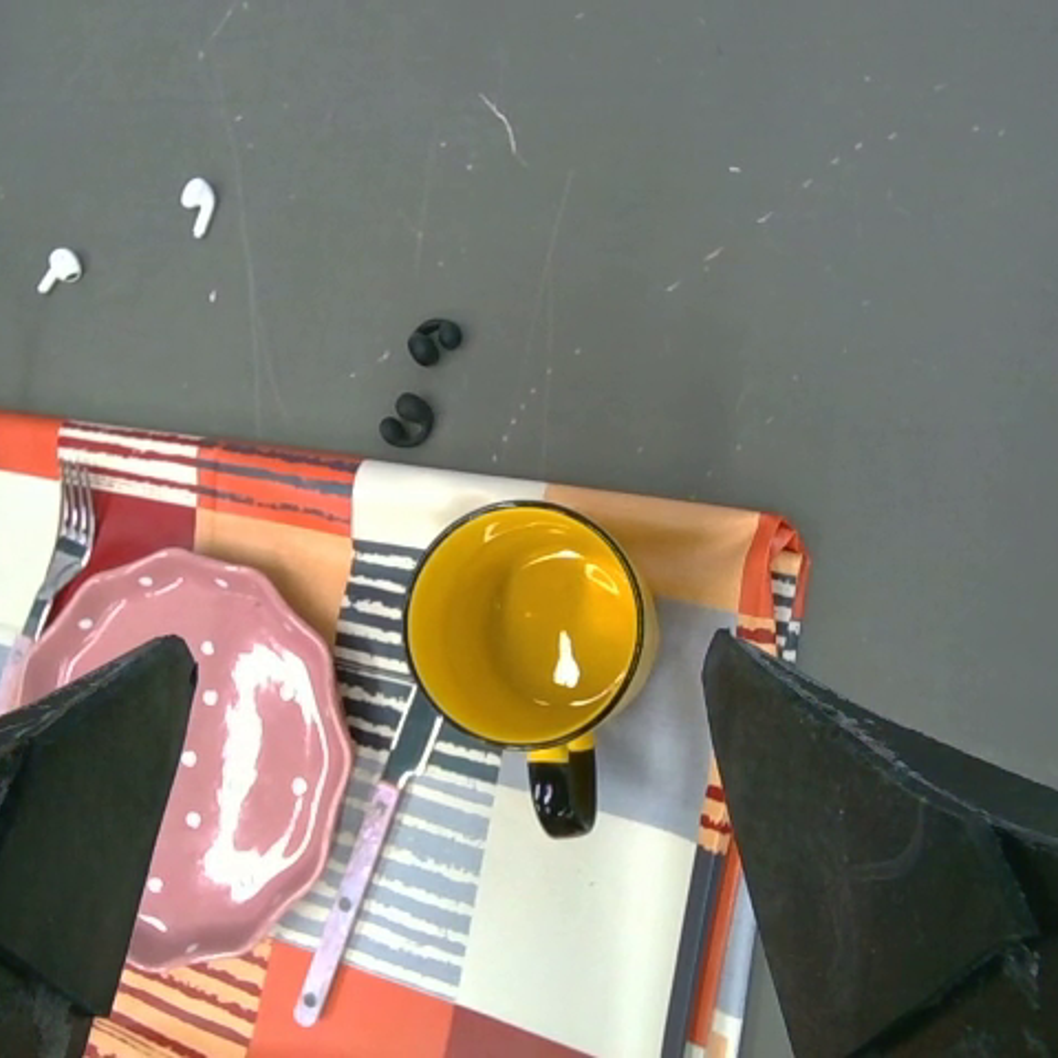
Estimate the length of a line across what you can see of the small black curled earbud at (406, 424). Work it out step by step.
Actual size ≈ 2.8 cm
Edge pixels: (392, 446), (425, 399)
Size in pixels = sqrt((425 - 392)^2 + (446 - 399)^2) = 57 px
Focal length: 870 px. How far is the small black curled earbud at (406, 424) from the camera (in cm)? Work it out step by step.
Depth = focal length * actual size / size in pixels = 870 * 2.8 / 57 = 42.7 cm
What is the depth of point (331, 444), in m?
0.439
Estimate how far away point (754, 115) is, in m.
0.399
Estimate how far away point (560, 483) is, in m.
0.400
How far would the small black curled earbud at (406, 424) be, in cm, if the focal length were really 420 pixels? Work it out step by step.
Depth = focal length * actual size / size in pixels = 420 * 2.8 / 57 = 20.6 cm
